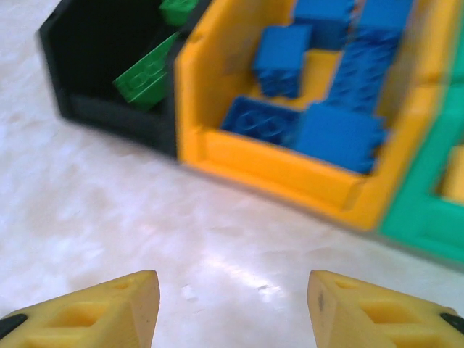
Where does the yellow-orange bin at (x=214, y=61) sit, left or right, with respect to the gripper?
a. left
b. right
a
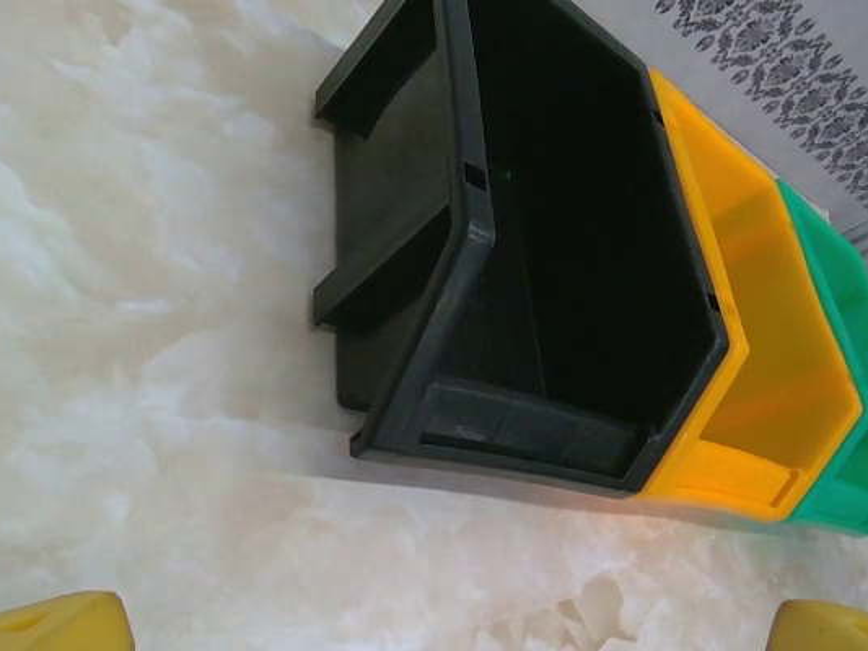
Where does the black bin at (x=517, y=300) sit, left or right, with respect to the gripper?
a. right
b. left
a
